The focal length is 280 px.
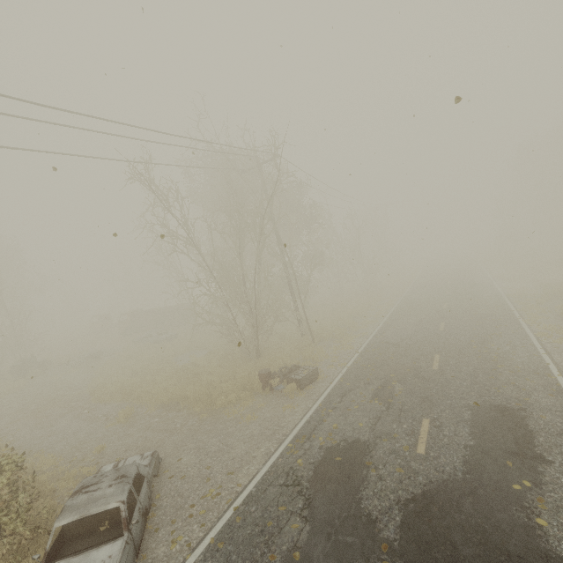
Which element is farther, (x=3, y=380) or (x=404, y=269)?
(x=404, y=269)

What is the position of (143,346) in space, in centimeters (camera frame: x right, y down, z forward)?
(-1205, 569, 2457)

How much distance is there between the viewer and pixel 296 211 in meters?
23.6

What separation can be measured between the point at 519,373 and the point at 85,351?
108ft

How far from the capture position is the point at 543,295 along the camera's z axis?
59.6 ft

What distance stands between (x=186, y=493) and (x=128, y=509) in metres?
1.43

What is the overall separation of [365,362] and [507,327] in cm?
782

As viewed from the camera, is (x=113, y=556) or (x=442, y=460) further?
(x=442, y=460)

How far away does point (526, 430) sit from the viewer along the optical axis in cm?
723

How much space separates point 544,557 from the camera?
14.8 feet

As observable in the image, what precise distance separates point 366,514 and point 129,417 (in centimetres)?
1115

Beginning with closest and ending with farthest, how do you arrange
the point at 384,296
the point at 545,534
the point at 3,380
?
the point at 545,534
the point at 3,380
the point at 384,296

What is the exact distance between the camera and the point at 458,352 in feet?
40.2

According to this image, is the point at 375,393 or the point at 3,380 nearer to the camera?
the point at 375,393

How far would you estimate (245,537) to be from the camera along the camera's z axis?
18.8 ft

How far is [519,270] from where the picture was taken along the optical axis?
28.3 m

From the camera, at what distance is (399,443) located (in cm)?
748

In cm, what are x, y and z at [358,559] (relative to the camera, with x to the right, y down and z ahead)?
(133, 482, 491)

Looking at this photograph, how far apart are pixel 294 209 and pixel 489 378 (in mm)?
17637

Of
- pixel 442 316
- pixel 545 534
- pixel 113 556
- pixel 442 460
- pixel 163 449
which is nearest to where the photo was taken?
pixel 545 534

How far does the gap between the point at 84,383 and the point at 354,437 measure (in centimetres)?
1849
